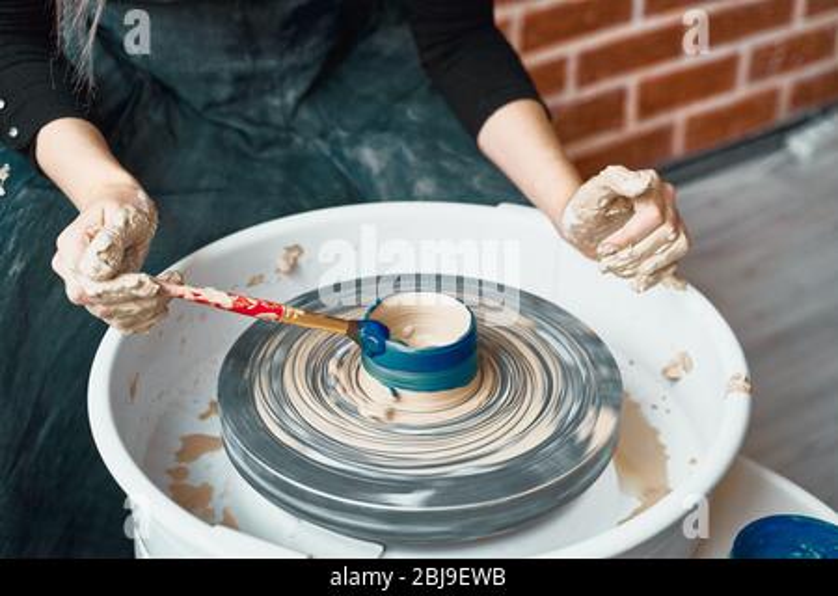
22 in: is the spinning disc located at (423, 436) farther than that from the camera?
Yes
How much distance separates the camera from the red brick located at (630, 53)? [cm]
238.9 cm
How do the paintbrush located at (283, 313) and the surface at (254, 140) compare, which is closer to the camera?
The paintbrush located at (283, 313)
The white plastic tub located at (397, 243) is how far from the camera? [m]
1.593 m
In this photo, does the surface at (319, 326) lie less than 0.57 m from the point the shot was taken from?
No
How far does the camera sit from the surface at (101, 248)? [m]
1.360 m
